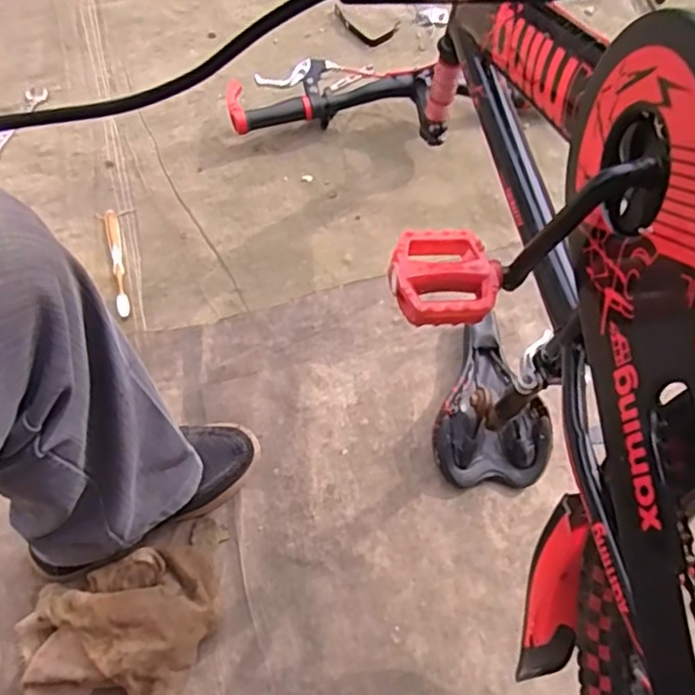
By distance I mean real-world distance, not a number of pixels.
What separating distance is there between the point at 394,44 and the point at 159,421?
75.0 cm

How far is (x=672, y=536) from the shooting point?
350 mm

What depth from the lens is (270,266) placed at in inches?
34.83

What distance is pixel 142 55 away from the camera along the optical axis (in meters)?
1.020

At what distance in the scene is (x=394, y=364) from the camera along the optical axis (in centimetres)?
83.4

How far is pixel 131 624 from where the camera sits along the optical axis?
24.93 inches

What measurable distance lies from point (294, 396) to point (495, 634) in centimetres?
35.7

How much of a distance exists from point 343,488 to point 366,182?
0.439 metres

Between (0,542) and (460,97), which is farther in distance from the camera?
(460,97)

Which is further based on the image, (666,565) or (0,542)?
(0,542)

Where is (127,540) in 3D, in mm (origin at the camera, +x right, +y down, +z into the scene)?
(-219, 192, 636)

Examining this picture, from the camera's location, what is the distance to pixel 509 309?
2.833 ft

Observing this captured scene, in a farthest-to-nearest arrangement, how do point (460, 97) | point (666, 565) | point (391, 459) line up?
point (460, 97)
point (391, 459)
point (666, 565)

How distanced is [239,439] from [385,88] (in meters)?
0.534

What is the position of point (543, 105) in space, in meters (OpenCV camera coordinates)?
(0.165, -0.204, 0.554)

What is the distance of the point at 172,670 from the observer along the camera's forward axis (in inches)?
25.19

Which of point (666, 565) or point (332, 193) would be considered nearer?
point (666, 565)

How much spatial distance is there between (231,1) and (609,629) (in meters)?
1.024

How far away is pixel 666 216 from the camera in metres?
0.344

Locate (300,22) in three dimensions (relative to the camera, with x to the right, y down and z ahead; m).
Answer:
(-0.075, -0.520, 1.046)

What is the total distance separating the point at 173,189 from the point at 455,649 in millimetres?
707

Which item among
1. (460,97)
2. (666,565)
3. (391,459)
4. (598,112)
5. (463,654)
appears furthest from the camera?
(460,97)

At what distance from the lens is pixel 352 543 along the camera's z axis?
2.452 feet
